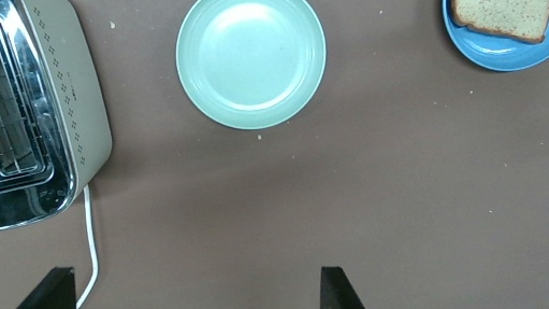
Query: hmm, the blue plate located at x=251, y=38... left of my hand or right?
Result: Right.
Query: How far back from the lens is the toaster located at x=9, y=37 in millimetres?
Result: 381 mm.
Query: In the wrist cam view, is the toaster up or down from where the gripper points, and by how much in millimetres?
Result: Up: 117 mm.
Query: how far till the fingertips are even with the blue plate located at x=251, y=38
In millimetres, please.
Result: 413 mm.
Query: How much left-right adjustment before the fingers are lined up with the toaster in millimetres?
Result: Left: 190 mm.
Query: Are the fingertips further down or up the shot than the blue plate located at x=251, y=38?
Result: Down.
